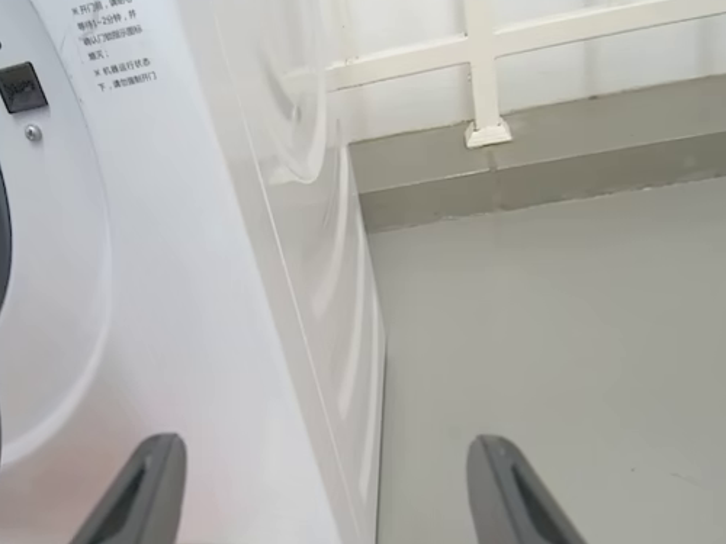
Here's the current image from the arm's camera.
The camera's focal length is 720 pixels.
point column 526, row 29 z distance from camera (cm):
133.3
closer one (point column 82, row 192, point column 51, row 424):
point column 82, row 192
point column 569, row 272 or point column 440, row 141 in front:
point column 569, row 272
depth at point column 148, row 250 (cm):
40.2
